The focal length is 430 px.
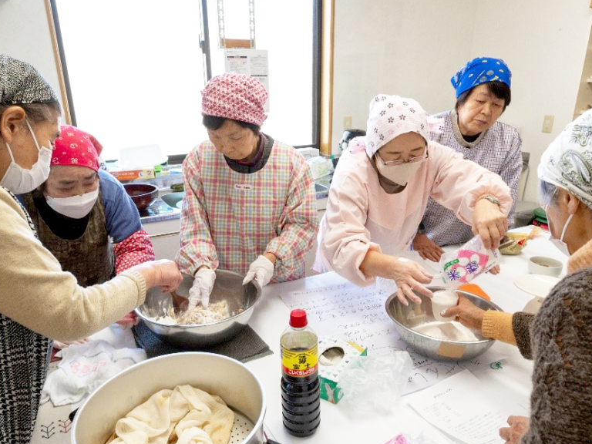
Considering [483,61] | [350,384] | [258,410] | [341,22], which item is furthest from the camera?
[341,22]

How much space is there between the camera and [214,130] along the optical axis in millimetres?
1475

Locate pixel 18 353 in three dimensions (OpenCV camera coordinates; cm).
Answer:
(-56, 26, 85)

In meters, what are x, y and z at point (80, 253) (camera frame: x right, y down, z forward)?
(-0.77, 0.12, 1.52)

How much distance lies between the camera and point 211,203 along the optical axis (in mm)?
1603

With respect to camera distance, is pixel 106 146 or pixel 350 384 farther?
pixel 106 146

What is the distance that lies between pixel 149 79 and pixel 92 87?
0.41 meters

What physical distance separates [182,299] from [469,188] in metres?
1.05

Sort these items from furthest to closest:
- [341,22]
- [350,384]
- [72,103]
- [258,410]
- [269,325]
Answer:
[341,22], [72,103], [269,325], [350,384], [258,410]

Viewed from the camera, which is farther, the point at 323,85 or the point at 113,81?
the point at 323,85

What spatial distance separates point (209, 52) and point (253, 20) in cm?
44

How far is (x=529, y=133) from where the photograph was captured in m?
3.84

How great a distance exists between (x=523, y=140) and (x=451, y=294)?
3211mm

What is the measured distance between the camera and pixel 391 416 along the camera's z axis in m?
0.93

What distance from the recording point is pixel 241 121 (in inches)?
57.5

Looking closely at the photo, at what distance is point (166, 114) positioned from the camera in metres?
3.45

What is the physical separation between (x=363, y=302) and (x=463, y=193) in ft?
1.72

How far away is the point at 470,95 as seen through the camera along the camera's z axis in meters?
2.08

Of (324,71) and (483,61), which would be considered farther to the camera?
(324,71)

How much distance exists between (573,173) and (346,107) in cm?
318

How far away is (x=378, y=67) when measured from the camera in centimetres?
385

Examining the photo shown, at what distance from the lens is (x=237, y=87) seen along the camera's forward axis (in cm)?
143

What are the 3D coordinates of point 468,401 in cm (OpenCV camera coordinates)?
(40, 41, 96)
